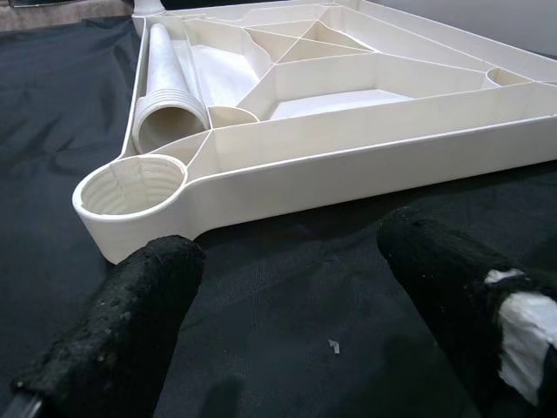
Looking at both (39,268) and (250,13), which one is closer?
(39,268)

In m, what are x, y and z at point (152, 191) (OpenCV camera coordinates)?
(-0.069, -0.009, 0.185)

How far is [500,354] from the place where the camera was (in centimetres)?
6.3

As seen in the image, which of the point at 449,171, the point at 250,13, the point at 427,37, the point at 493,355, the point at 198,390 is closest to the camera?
the point at 493,355

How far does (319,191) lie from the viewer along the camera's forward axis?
7.57 inches

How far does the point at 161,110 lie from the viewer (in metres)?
0.22

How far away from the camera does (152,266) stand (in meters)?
0.08

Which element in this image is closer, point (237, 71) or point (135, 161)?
point (135, 161)

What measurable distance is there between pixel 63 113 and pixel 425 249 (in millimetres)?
365

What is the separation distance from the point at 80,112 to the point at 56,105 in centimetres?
4.0

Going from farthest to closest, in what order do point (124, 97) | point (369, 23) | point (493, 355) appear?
point (369, 23) → point (124, 97) → point (493, 355)

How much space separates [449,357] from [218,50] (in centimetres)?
46.6

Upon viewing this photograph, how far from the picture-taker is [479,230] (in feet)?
0.61

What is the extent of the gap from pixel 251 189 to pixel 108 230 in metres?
0.07

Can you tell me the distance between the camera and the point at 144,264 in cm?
7.8

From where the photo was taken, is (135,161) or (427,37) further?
(427,37)

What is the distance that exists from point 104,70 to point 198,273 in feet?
1.40

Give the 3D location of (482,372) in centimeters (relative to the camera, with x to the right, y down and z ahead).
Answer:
(3.8, 3.2, 6.8)

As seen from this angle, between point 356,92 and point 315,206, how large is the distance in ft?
0.59

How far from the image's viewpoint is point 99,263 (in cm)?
18.0

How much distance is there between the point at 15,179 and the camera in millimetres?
248

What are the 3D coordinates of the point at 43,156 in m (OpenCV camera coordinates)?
(-0.187, -0.040, 0.272)

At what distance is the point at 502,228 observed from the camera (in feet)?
0.62
